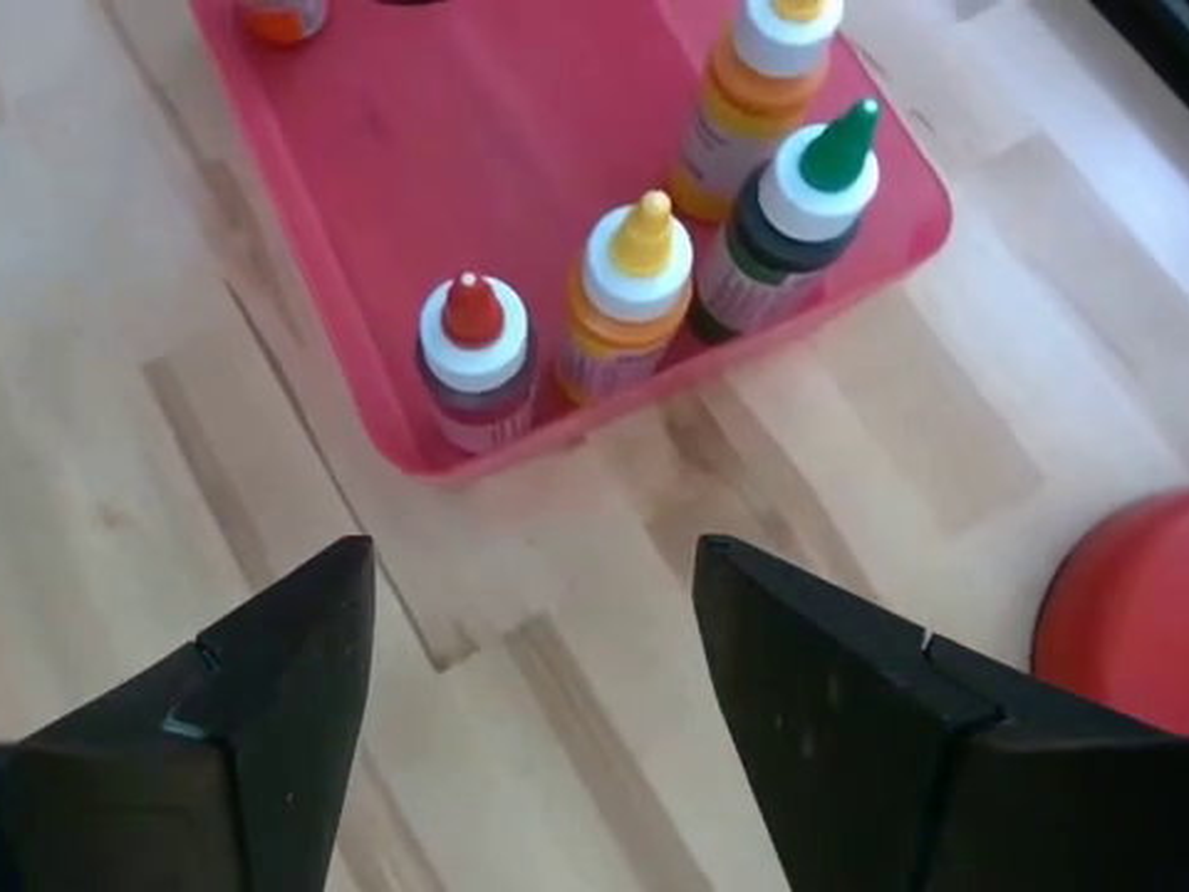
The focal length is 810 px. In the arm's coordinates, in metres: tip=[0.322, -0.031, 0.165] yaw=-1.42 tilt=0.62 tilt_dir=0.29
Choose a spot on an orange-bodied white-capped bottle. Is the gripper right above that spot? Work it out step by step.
Orange-bodied white-capped bottle: pixel (766, 100)
Spot straight below the gripper: (560, 630)
Offset right in the picture ≈ 0.064 m
Offset up in the picture ≈ 0.151 m
Picture right, in the arm's axes = (cos(yaw), sin(yaw)) = (cos(-1.42), sin(-1.42)) = (0.150, -0.989)
Picture up, in the arm's axes = (-sin(yaw), cos(yaw)) = (0.989, 0.150)
Move = offset right * picture right + offset up * picture up = 0.064 * (0.150, -0.989) + 0.151 * (0.989, 0.150) = (0.159, -0.041) m
Target = tip + move = (0.322, -0.031) + (0.159, -0.041) = (0.481, -0.072) m
Length of the move = sqrt(0.159^2 + (-0.041)^2) = 0.164 m
Lined up (within 0.02 m)? 0.164 >= 0.02, so no
